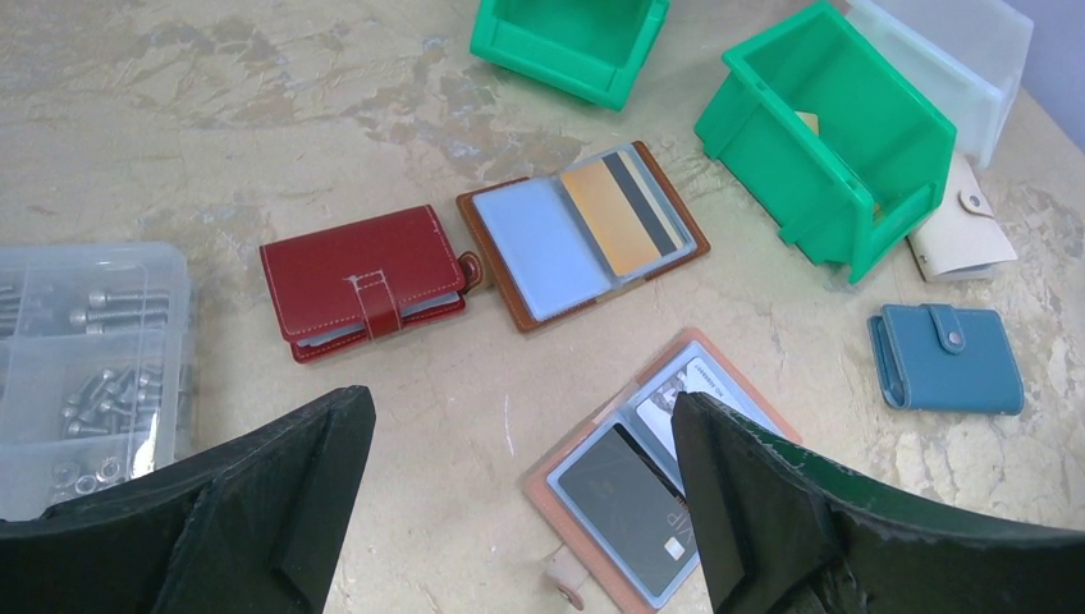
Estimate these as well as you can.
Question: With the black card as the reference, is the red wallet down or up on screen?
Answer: Up.

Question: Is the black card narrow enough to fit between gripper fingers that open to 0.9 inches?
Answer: No.

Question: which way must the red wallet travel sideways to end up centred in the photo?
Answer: Right.

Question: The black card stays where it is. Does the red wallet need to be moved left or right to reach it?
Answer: Right.

